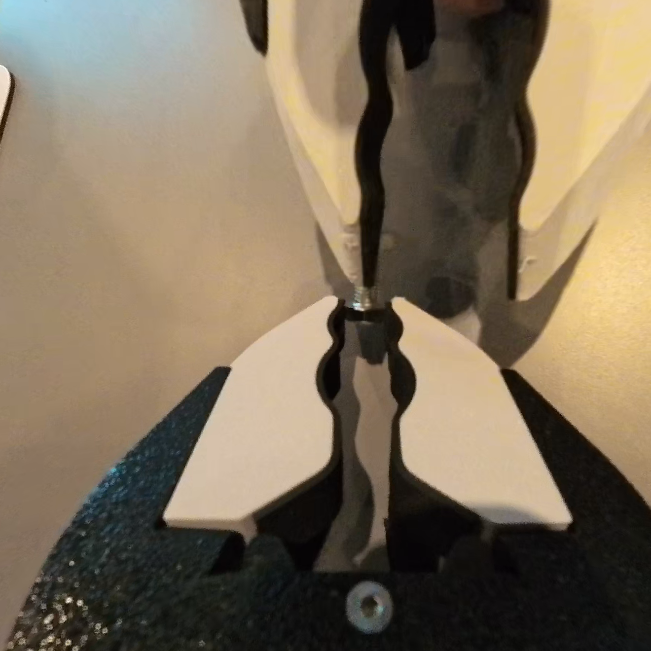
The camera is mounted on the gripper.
The grey table seen at <97, 215> vs the silver bolt seen at <366, 301>: is the first one nearer the camera? Return a boolean. False
Length of the straight line joining the silver bolt seen at <366, 301> and point <29, 189>? Roughly is fine. 26 centimetres.
Which is farther away in this picture, point <97, 341> or point <29, 189>? Point <29, 189>.
Work out how far point <568, 621> is from the camera's viewpoint. Roughly is fine. 5 centimetres.
